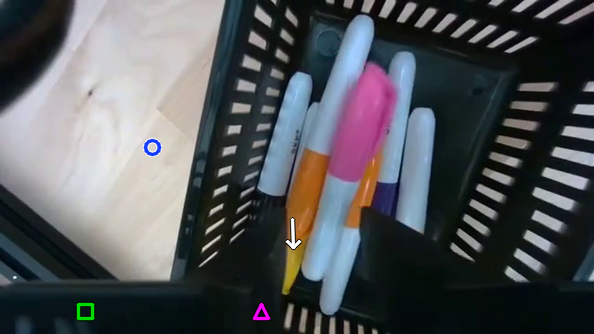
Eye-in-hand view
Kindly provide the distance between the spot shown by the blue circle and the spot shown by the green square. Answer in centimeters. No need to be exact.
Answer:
12
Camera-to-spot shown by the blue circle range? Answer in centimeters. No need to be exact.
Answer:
14
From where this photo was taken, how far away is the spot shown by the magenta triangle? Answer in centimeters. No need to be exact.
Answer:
6
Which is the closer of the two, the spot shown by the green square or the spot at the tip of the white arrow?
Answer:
spot shown by the green square
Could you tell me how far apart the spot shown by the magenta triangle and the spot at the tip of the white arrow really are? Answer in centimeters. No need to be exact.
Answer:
6
